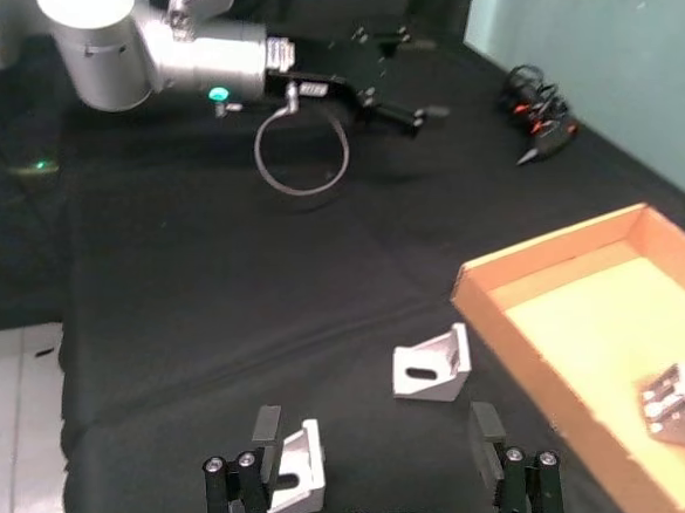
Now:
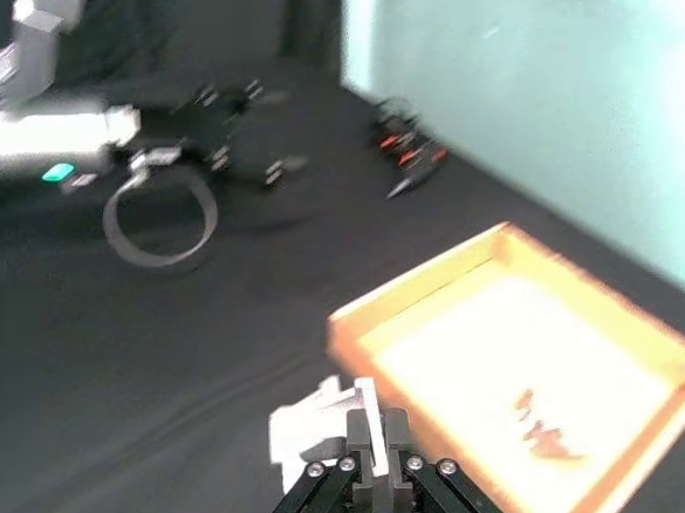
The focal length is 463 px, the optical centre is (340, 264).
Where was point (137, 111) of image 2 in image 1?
[293, 45]
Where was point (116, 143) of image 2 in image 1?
[278, 69]
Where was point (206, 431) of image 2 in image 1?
[333, 354]
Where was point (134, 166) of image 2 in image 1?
[290, 94]
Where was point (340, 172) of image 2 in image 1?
[467, 134]
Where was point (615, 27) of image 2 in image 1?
out of view
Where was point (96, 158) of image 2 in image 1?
[259, 80]
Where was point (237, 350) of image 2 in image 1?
[363, 287]
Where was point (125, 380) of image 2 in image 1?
[261, 296]
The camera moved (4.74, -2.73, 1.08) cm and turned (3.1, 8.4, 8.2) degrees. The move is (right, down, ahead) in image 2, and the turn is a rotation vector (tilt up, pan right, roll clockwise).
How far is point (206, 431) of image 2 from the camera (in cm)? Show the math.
In image 1: (333, 354)
Lens distortion: small
Corrected for the turn = (333, 354) rotated by (-3.1, -8.4, -8.2) degrees = (279, 386)
Shift in x = 279 − 206 = 73 px
Pixels from centre = 279 − 340 = -61 px
Depth = (focal length × move right − pixels from centre × move ahead) / shift = (463 × 4.74 − (-61) × 1.08) / 73 = (2194.62 − (-65.88)) / 73 = 2260.5 / 73 = 31.0 cm
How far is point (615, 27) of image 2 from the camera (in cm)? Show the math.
In image 1: out of view, so can't triangulate
Depth by eye ≈ 65.5 cm
